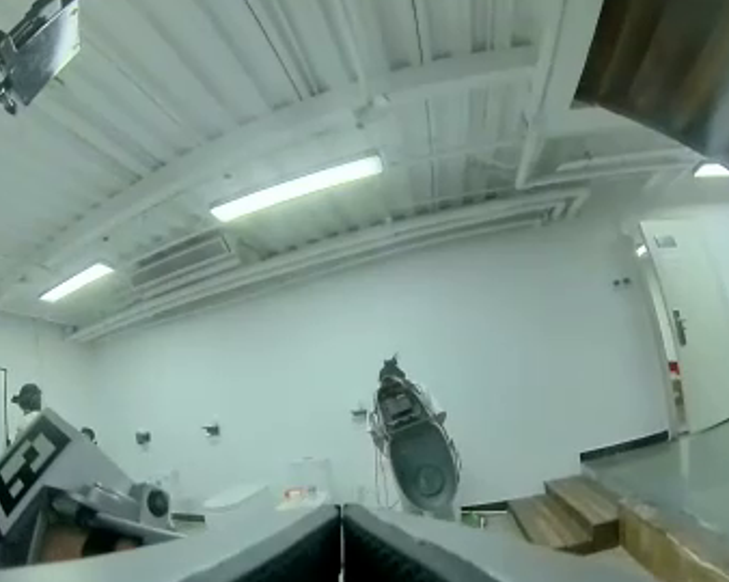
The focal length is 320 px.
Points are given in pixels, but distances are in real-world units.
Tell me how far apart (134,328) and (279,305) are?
2.338 m

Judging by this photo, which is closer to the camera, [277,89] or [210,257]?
[277,89]

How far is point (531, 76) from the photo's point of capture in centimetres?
170.8

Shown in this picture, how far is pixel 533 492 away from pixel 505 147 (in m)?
2.864

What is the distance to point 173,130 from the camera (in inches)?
75.44

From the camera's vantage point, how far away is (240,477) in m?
3.002

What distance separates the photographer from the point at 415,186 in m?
2.918

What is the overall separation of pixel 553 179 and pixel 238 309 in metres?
3.352

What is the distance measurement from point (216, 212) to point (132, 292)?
2.193 metres

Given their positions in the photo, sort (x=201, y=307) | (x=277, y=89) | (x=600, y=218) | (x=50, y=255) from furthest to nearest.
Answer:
(x=201, y=307) > (x=600, y=218) > (x=50, y=255) > (x=277, y=89)

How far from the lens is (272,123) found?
6.390ft

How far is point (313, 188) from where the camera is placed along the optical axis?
7.194 ft

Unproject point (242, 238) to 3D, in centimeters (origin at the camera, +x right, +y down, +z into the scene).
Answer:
(-120.1, -55.1, 316.2)

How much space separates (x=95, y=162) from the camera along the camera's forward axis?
1.919 meters

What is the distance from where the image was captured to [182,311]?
12.373 ft

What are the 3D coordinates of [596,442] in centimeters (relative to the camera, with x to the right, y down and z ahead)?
(206.5, 123.7, 235.0)

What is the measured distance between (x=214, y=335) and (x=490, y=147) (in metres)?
3.335

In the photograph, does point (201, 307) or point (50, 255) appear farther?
point (201, 307)

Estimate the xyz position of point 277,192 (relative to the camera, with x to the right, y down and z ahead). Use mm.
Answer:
(-576, -672, 2163)

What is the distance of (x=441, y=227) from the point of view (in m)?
2.907

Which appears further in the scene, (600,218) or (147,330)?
(147,330)

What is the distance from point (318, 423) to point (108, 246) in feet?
8.993

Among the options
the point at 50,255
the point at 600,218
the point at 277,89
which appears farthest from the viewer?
the point at 600,218
